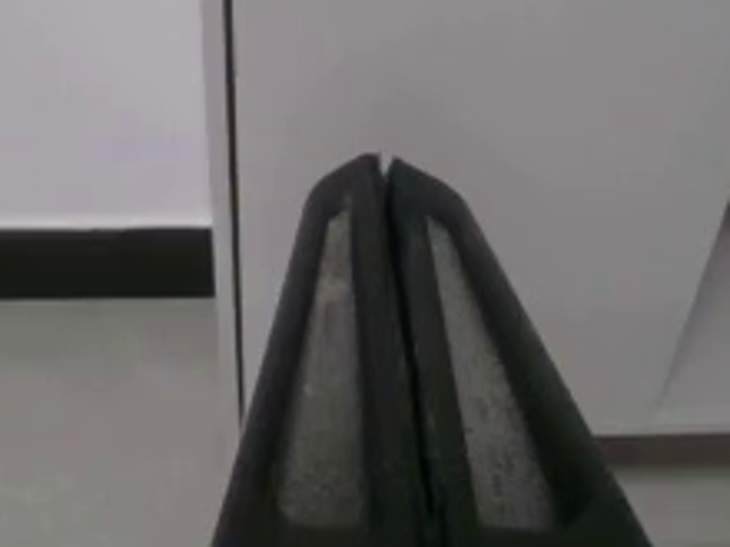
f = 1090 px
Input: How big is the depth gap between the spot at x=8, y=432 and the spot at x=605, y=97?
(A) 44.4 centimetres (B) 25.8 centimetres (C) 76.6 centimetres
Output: B
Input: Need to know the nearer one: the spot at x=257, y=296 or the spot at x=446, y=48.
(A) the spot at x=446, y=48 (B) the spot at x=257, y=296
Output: A
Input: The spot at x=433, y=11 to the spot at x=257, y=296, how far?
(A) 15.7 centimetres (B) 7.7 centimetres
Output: A
